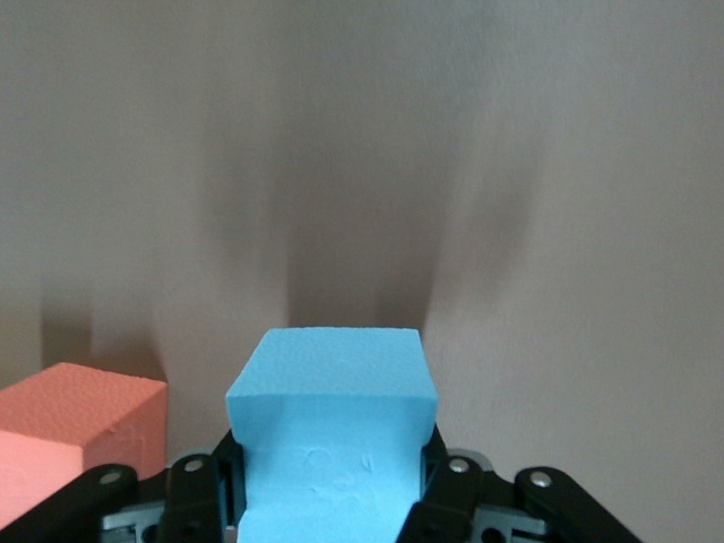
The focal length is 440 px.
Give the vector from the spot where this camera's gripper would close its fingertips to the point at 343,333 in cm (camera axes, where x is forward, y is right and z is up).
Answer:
(0.0, 0.2, 4.1)

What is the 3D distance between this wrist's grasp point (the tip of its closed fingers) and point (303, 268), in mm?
78

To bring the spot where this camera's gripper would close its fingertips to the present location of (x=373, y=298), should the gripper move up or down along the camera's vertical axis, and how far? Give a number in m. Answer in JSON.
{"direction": "up", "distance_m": 0.052}

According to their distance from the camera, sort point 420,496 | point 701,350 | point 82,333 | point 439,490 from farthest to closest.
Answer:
point 82,333 > point 701,350 > point 420,496 > point 439,490

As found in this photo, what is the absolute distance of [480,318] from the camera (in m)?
0.198

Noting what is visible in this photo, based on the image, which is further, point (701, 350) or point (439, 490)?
point (701, 350)

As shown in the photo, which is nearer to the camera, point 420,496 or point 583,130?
point 420,496

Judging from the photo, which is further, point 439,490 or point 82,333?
point 82,333

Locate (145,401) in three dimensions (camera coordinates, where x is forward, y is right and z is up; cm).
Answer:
(20.5, -10.4, -5.9)

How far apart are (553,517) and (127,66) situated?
0.757 feet

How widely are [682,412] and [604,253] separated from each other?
82 mm

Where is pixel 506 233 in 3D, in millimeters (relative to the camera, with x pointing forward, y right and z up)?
(189, 61, 18)

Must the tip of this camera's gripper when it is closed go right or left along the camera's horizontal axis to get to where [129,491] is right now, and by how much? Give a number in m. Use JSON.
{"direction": "left", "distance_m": 0.048}

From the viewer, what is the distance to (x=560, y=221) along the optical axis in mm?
185

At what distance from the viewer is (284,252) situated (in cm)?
20.3

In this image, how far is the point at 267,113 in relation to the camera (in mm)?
191

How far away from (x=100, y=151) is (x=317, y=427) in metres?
0.171

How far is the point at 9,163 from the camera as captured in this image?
211 millimetres

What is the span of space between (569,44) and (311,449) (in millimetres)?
177

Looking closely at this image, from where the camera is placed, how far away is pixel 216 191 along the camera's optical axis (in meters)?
0.201

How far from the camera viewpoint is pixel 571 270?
0.189 metres

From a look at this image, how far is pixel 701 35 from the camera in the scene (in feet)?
0.545

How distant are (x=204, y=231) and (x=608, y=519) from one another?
0.185 m

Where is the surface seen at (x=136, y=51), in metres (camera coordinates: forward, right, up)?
(0.193, -0.102, 0.100)

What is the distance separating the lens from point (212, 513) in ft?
0.296

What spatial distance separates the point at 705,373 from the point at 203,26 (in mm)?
266

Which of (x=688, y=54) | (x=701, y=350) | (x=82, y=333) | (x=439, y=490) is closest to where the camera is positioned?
(x=439, y=490)
